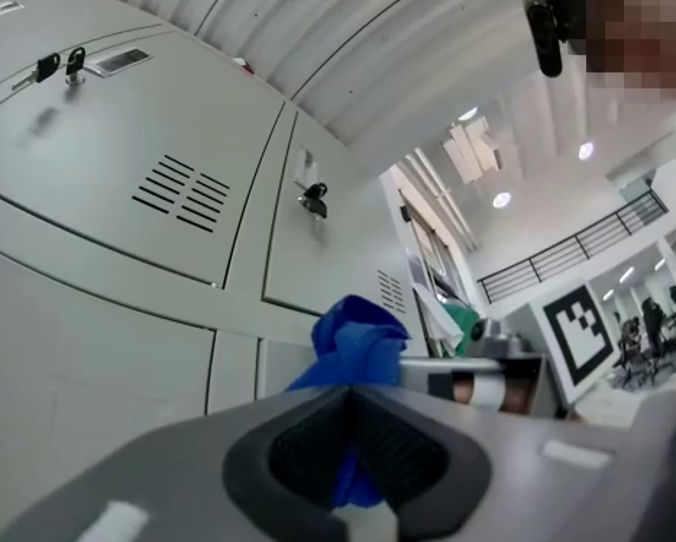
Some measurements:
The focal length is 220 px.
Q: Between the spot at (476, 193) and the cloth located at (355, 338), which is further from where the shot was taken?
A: spot at (476, 193)
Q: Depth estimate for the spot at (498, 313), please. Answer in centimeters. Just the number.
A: 477.0
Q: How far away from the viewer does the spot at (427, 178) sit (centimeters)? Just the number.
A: 413.5
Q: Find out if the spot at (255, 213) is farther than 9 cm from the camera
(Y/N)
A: Y
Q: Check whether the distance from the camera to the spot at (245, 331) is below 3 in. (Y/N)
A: N
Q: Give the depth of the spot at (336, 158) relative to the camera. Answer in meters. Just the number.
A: 0.411
